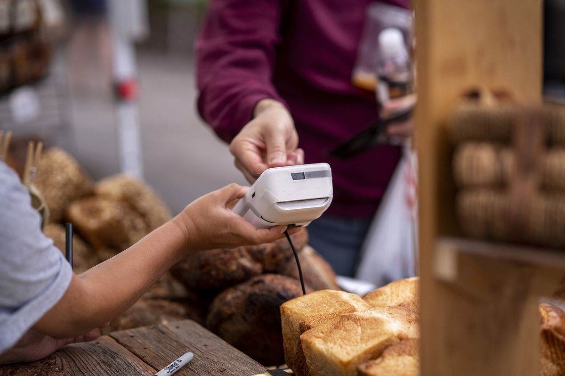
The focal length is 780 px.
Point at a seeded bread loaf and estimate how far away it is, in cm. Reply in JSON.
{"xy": [106, 223], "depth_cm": 145.5}
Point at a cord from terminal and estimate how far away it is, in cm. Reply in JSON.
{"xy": [296, 262], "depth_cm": 92.5}
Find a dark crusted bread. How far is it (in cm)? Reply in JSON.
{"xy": [254, 316], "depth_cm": 93.7}
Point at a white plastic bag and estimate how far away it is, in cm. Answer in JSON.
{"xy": [393, 229], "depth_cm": 131.4}
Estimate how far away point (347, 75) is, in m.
1.285
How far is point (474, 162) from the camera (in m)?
0.644
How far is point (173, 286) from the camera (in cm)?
108.3
